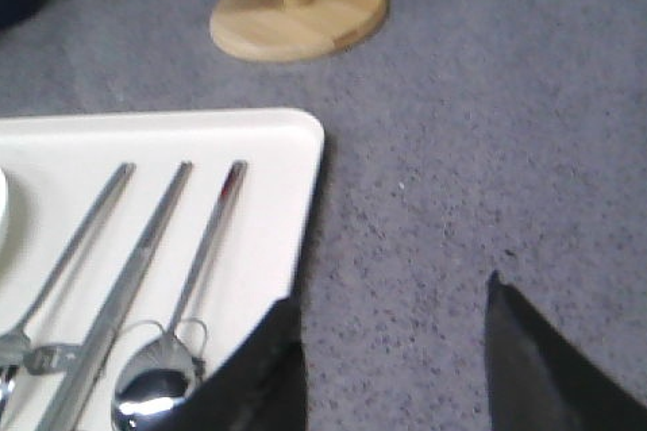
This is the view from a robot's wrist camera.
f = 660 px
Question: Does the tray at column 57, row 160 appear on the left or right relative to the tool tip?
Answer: Left

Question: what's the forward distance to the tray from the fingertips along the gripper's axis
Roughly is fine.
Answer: 313 millimeters

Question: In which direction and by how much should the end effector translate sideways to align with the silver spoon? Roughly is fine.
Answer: Left: 101 millimeters

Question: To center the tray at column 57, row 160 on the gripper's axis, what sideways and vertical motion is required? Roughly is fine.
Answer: Left: 219 millimeters / down: 85 millimeters

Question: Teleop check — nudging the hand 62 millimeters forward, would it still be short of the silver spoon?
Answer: Yes

